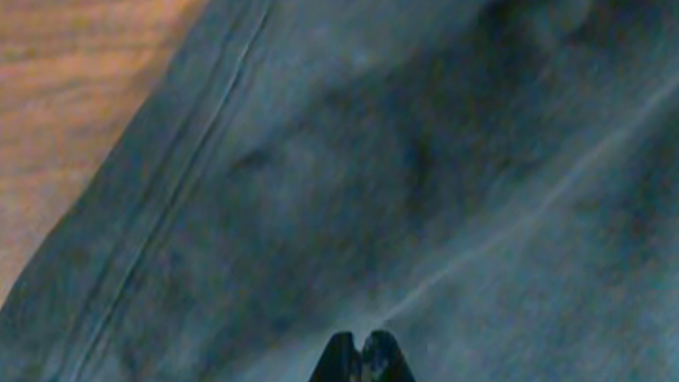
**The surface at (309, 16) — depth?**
approx. 11.9cm

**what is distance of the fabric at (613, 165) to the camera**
approx. 12.4cm

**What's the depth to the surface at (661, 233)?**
approx. 12.6cm

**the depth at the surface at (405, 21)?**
approx. 12.1cm

